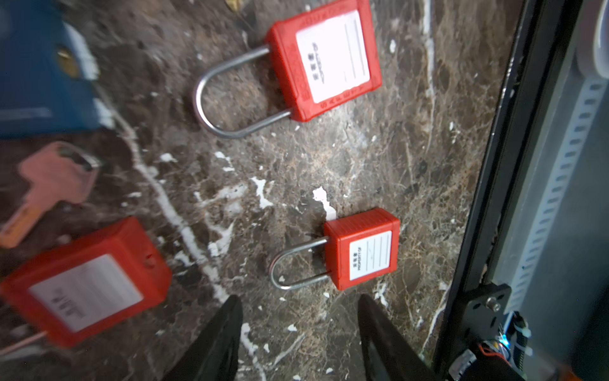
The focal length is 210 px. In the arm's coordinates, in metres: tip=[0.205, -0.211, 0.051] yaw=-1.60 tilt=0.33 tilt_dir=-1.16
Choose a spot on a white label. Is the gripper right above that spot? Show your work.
White label: at (85, 294)
Going straight down, the gripper lands at: (274, 244)
Error right in the image ~ -0.086 m
Error up in the image ~ 0.006 m (measured in the arm's xy plane; from this camera angle, the point appears below the landing spot)
Image right, in the arm's axes = (cos(yaw), sin(yaw)) = (cos(-1.60), sin(-1.60)) = (-0.029, -1.000)
Image up, in the arm's axes = (-sin(yaw), cos(yaw)) = (1.000, -0.029)
Move = error right * image right + error up * image up = -0.086 * (-0.029, -1.000) + 0.006 * (1.000, -0.029) = (0.008, 0.086) m
Goal = tip + move = (0.205, -0.211) + (0.008, 0.086) = (0.213, -0.125) m
Length of the move = sqrt(0.008**2 + 0.086**2) = 0.086 m
Lined up (within 0.02 m)? 0.086 >= 0.02, so no
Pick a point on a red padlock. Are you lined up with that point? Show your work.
Red padlock: at (98, 279)
Going straight down, the gripper lands at: (274, 244)
Error right in the image ~ -0.080 m
Error up in the image ~ 0.012 m (measured in the arm's xy plane; from this camera angle, the point appears below the landing spot)
Image right, in the arm's axes = (cos(yaw), sin(yaw)) = (cos(-1.60), sin(-1.60)) = (-0.029, -1.000)
Image up, in the arm's axes = (-sin(yaw), cos(yaw)) = (1.000, -0.029)
Move = error right * image right + error up * image up = -0.080 * (-0.029, -1.000) + 0.012 * (1.000, -0.029) = (0.014, 0.080) m
Goal = tip + move = (0.205, -0.211) + (0.014, 0.080) = (0.219, -0.131) m
Length of the move = sqrt(0.014**2 + 0.080**2) = 0.081 m
Lined up (within 0.02 m)? 0.081 >= 0.02, so no
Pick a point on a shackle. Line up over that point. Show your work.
Shackle: at (258, 52)
Going straight down, the gripper lands at: (274, 244)
Error right in the image ~ -0.005 m
Error up in the image ~ 0.099 m
Image right, in the arm's axes = (cos(yaw), sin(yaw)) = (cos(-1.60), sin(-1.60)) = (-0.029, -1.000)
Image up, in the arm's axes = (-sin(yaw), cos(yaw)) = (1.000, -0.029)
Move = error right * image right + error up * image up = -0.005 * (-0.029, -1.000) + 0.099 * (1.000, -0.029) = (0.099, 0.002) m
Goal = tip + move = (0.205, -0.211) + (0.099, 0.002) = (0.304, -0.209) m
Length of the move = sqrt(0.099**2 + 0.002**2) = 0.099 m
Lined up already (within 0.02 m)? 0.099 >= 0.02, so no
